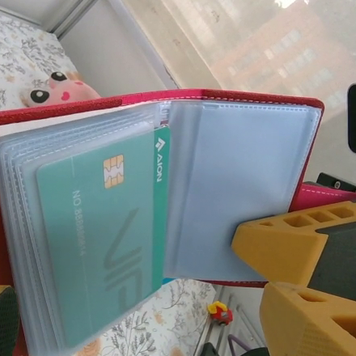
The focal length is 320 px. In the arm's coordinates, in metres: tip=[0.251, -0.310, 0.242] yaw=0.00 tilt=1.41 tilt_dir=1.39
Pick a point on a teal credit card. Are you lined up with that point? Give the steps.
Teal credit card: pixel (107, 238)
Spot straight below the gripper: (47, 344)
Gap right in the picture: about -0.003 m
Gap up in the picture: about 0.029 m
Picture right, in the arm's axes = (cos(yaw), sin(yaw)) = (cos(0.00), sin(0.00)) = (1.000, 0.000)
Picture up, in the arm's axes = (-sin(yaw), cos(yaw)) = (0.000, 1.000)
Move = gap right * picture right + gap up * picture up = -0.003 * (1.000, 0.000) + 0.029 * (0.000, 1.000) = (-0.003, 0.029) m
New position = tip + move = (0.251, -0.310) + (-0.003, 0.029) = (0.248, -0.281) m
Length of the move = sqrt((-0.003)^2 + 0.029^2) = 0.029 m
Lined up (within 0.02 m)? 0.029 >= 0.02, so no
